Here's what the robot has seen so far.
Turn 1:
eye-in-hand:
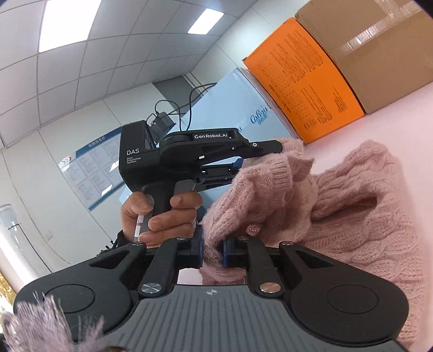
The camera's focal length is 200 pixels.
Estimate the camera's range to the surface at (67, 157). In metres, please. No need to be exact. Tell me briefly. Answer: Somewhere near 2.2 m.
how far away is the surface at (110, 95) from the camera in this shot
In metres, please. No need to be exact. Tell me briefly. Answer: Maybe 3.0 m.
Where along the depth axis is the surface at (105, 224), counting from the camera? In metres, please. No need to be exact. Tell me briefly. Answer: About 2.3 m.
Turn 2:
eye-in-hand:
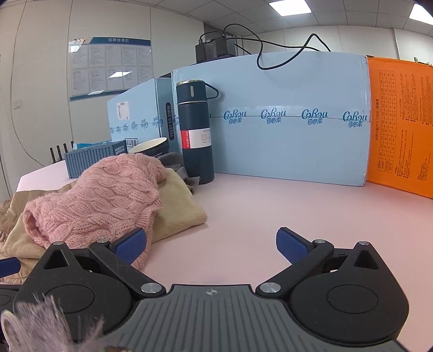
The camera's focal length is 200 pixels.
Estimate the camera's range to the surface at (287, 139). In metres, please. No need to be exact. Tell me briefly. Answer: 0.4 m from the camera.
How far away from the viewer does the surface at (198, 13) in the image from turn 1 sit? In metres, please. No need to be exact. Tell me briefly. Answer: 2.4 m, roughly.
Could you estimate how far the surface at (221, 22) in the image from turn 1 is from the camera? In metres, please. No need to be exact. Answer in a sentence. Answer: It's roughly 3.0 m from the lens.
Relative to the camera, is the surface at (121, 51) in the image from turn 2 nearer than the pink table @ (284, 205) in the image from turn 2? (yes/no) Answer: No.
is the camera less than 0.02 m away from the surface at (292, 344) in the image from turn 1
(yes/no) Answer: No.
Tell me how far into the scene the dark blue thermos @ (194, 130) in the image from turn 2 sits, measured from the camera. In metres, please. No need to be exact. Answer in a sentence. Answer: It's roughly 0.4 m from the lens.
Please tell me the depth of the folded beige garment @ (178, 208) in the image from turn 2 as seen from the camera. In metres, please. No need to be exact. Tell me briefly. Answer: Around 0.3 m.
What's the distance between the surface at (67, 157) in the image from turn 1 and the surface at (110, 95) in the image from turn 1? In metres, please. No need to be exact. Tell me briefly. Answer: About 1.4 m, straight-line.
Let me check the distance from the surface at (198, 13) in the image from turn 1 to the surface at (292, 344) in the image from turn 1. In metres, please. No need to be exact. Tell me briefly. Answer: About 3.6 m apart.
